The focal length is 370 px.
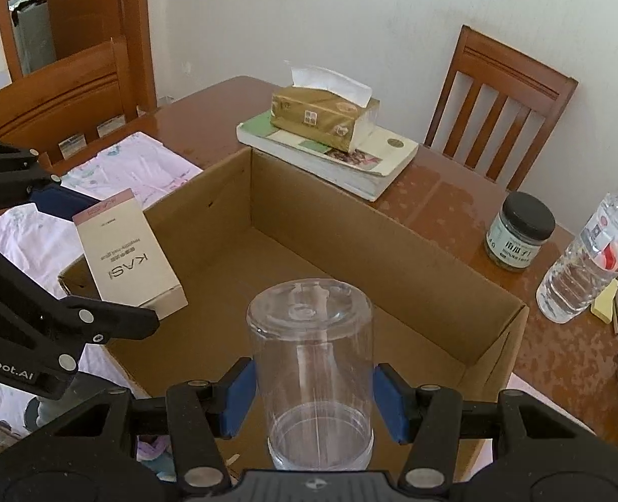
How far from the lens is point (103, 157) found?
493 millimetres

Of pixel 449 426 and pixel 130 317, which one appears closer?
pixel 449 426

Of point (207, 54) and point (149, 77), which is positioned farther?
point (149, 77)

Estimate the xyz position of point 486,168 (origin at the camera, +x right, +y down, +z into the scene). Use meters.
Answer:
(0.591, -0.285, 1.134)

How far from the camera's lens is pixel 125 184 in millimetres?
449

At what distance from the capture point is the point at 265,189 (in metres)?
0.367

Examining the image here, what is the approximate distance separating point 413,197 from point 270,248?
0.222 meters

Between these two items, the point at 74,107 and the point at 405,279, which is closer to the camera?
the point at 405,279

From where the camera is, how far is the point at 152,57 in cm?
183.8

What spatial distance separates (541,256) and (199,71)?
1.875m

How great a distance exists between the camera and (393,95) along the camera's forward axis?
1.252 meters

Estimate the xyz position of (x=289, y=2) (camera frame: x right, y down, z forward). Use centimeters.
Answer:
(-8.2, -99.1, 125.0)

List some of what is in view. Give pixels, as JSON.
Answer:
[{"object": "clear plastic jar", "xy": [313, 360]}]

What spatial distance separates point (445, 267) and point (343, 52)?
1.243 m

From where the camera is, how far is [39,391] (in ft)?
0.312

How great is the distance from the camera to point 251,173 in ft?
1.205

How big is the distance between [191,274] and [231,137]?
275 millimetres

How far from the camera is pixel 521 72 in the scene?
0.888m
